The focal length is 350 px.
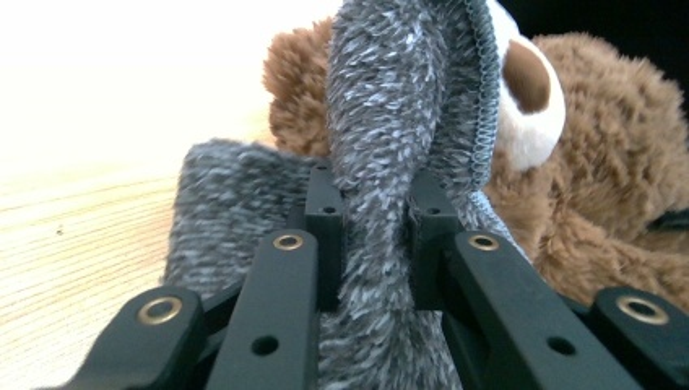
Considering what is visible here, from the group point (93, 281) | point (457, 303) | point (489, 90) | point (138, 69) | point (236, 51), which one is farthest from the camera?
point (236, 51)

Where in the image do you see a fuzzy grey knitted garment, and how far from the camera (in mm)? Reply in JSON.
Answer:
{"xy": [390, 104], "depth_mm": 102}

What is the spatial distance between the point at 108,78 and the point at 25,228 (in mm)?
119

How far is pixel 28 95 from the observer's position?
20.2 centimetres

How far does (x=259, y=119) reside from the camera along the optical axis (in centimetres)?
24.8

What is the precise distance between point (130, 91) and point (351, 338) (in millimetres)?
225

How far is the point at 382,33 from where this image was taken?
0.343 feet

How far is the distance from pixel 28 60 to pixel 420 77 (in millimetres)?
252

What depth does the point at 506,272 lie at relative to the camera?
6.8cm

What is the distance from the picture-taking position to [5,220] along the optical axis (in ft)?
0.505

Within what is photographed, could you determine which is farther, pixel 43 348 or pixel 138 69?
pixel 138 69

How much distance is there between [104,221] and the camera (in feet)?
0.547

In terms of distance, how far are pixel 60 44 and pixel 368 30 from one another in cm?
24.4

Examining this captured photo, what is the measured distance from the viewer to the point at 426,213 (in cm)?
8.5

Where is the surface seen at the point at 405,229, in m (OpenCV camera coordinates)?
(0.016, 0.009, 0.094)

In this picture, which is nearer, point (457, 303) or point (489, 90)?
point (457, 303)

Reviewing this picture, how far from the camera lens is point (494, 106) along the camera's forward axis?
0.124m

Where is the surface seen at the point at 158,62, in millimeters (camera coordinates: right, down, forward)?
(-136, -97, 256)
